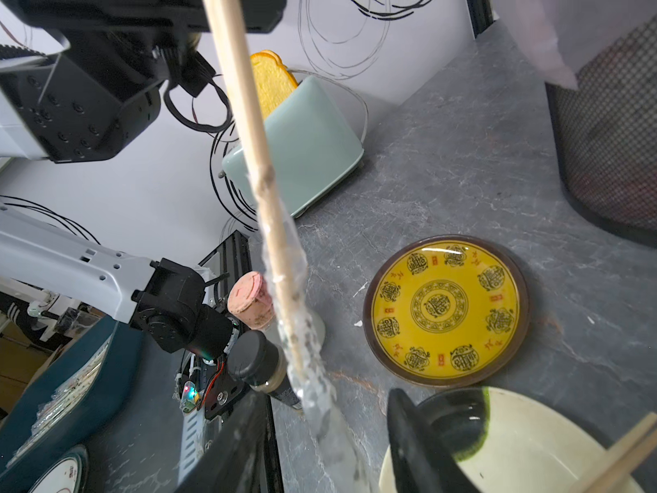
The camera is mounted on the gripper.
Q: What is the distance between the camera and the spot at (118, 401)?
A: Close to 0.476 m.
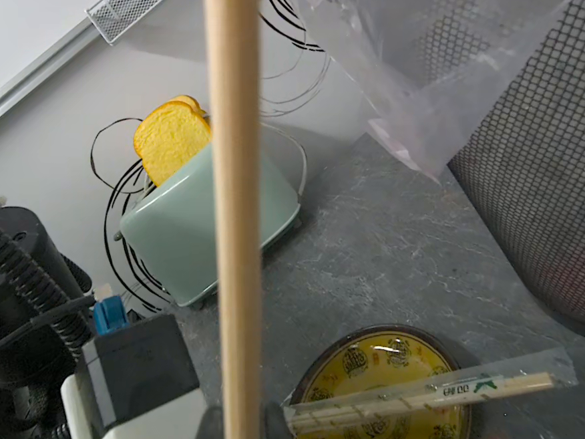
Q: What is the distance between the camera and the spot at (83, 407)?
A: Close to 0.146 m.
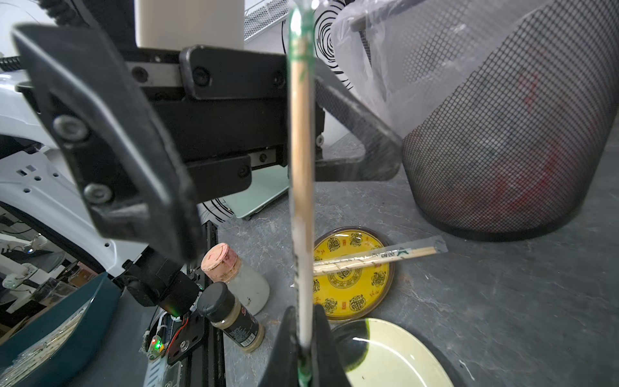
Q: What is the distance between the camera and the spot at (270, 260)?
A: Close to 0.433 m.
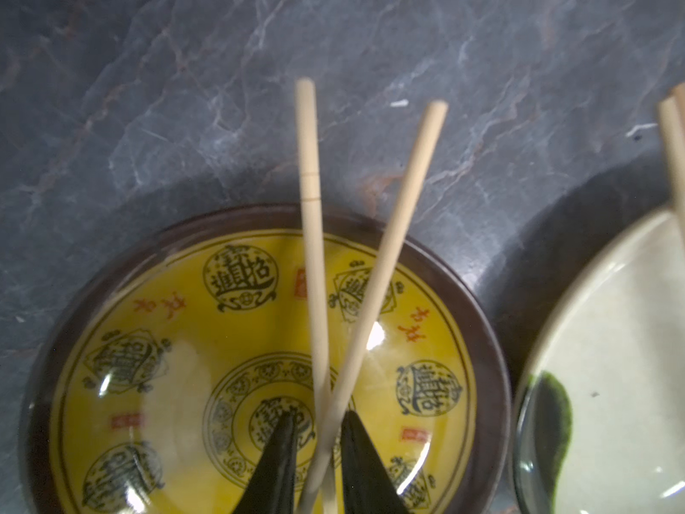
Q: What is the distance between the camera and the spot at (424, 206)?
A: Close to 0.101 m.
